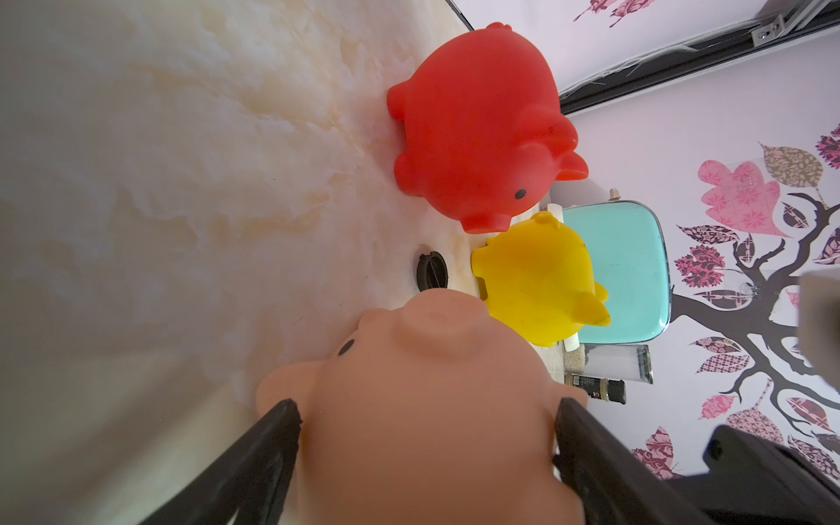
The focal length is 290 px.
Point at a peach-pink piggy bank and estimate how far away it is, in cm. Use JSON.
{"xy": [430, 405], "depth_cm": 8.5}
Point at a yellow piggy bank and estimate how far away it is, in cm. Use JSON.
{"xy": [547, 298], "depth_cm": 25.8}
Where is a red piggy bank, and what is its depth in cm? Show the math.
Position in the image: (491, 137)
Edges: (428, 57), (528, 208)
Size in pixels = sqrt((528 - 428)**2 + (208 - 57)**2) = 181 px
Physical size ~ 10.8 cm
Distance from the camera = focal length * physical size / size in pixels = 290 * 10.8 / 181 = 17.3 cm
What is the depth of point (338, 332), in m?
0.15
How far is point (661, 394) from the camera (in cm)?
70.1
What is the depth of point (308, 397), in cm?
10.0
